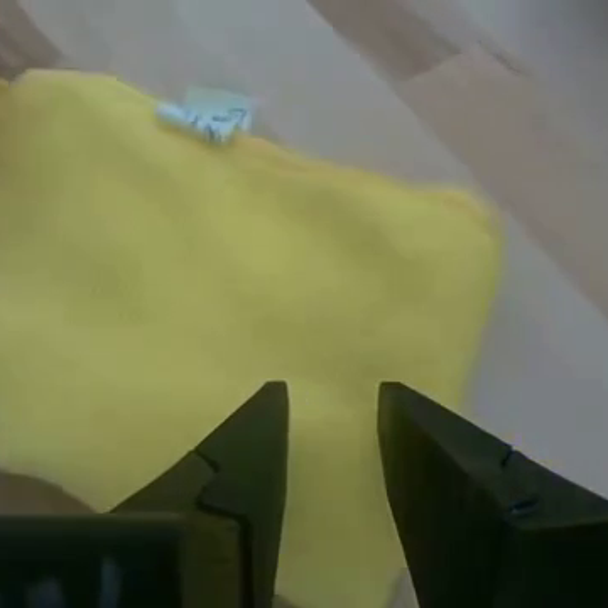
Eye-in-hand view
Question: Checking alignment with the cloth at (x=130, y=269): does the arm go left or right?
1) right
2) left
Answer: 2

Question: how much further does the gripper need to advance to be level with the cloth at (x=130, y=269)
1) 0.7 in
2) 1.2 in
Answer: 2

